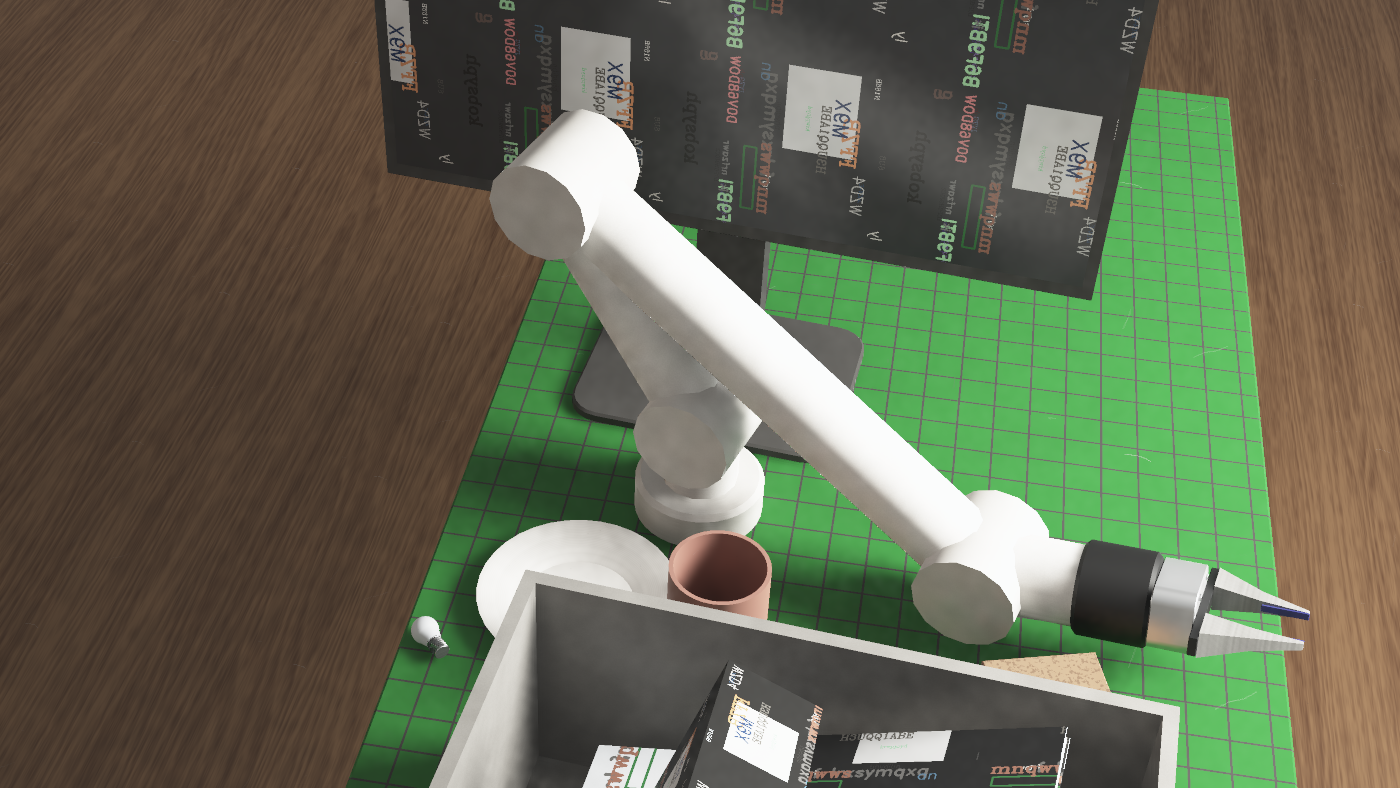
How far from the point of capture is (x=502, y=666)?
111.3 cm

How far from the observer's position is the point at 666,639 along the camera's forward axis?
116.1 cm

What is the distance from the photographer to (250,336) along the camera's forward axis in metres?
2.886

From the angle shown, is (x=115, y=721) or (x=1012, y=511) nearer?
(x=1012, y=511)

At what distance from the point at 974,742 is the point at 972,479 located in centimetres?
41.6

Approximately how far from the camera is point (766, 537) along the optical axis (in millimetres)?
1436

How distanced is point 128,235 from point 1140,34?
216.4 cm

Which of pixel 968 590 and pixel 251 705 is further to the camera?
pixel 251 705

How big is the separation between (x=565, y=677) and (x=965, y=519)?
0.305 m

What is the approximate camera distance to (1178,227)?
177.1cm

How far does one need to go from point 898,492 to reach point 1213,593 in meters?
0.228

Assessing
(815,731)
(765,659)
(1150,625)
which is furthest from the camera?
(1150,625)

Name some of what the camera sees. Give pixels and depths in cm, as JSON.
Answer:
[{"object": "monitor", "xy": [796, 131], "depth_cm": 140.0}]

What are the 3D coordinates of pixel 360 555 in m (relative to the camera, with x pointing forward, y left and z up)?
(2.545, 0.457, -0.218)

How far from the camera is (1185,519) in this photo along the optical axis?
147.1 centimetres

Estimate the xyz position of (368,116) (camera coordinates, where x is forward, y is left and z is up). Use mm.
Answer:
(3365, 590, 494)

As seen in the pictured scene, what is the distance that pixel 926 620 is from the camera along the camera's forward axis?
4.377ft

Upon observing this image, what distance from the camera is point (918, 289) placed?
168.0 centimetres
